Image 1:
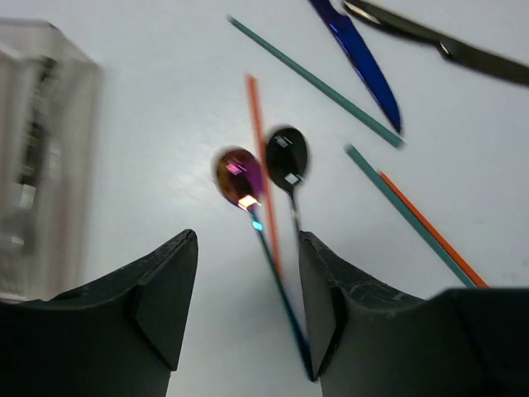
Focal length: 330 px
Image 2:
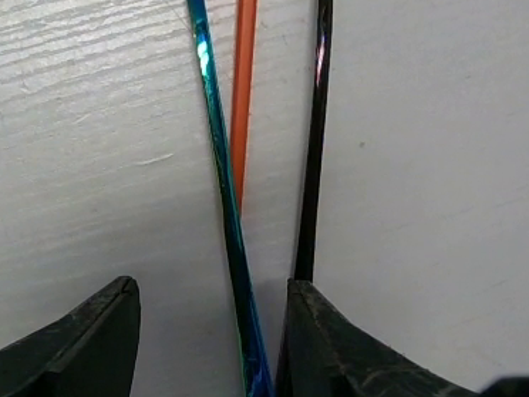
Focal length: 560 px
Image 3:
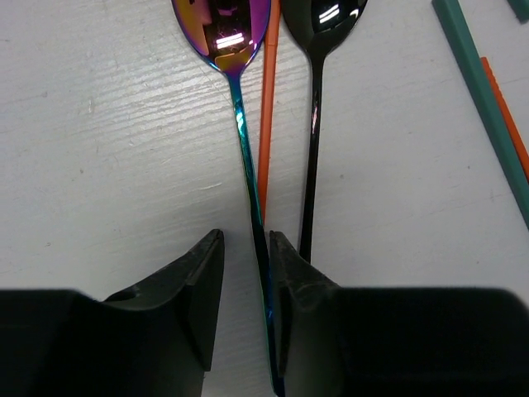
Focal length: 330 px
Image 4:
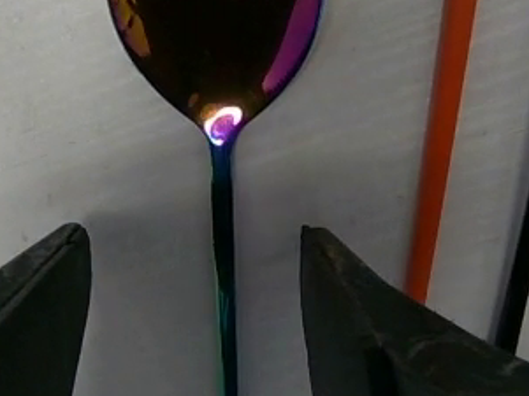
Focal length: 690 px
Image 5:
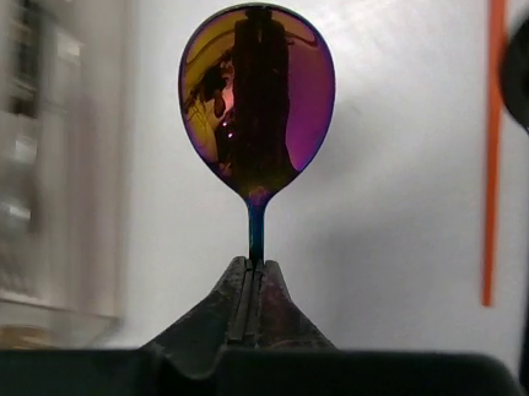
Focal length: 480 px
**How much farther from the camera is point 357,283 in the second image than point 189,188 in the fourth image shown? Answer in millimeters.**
25 mm

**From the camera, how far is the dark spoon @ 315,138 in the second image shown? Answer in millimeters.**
163 mm

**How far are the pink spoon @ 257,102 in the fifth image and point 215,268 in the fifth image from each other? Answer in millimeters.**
144 mm

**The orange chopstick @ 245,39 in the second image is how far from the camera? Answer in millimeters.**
157 mm

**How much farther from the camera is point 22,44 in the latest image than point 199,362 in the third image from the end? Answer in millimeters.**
146 mm

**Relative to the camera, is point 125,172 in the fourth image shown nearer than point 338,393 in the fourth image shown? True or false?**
false

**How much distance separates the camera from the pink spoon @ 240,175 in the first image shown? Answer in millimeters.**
264 mm

